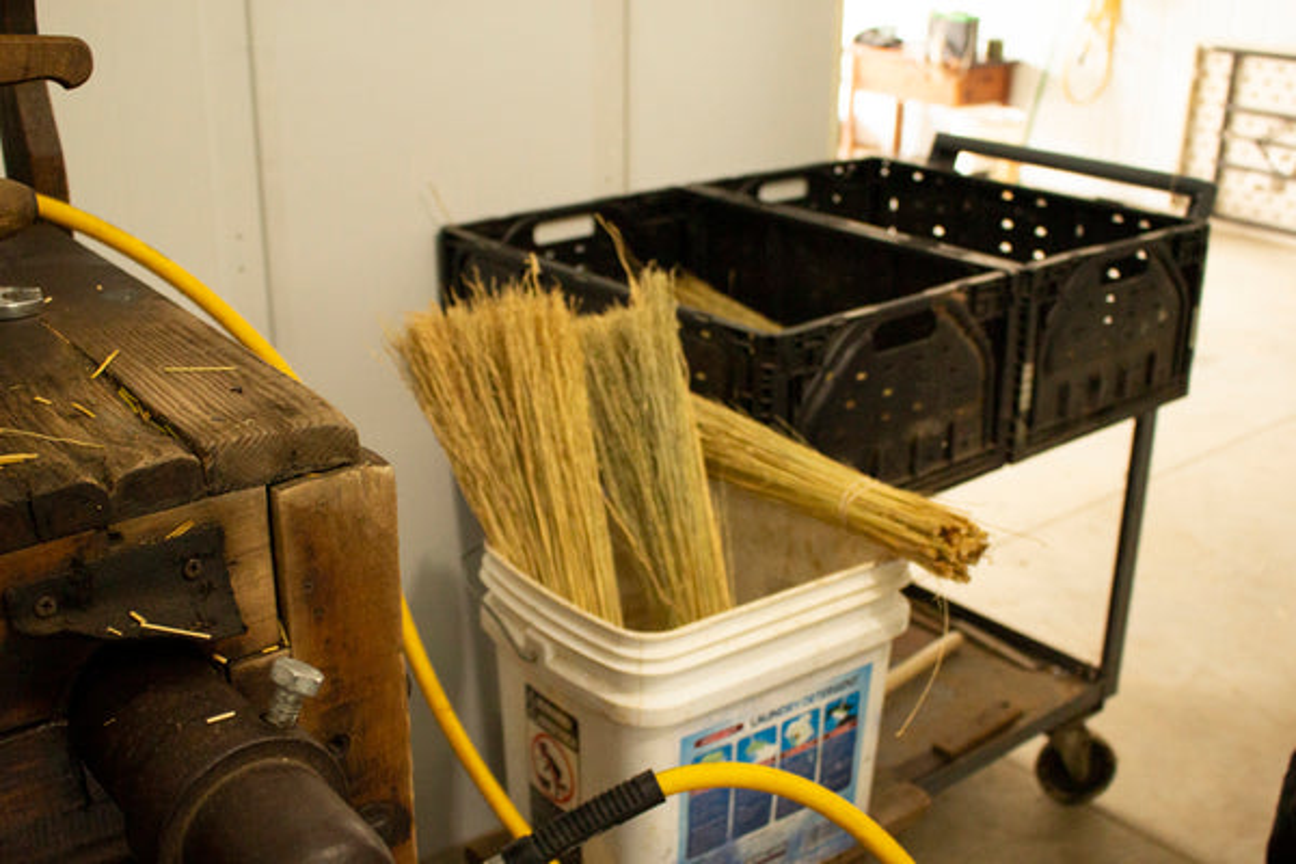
Q: What's the depth of the dried broom straw @ (x=655, y=454) in this frame? Report lengths in feet.
A: 6.2 ft.
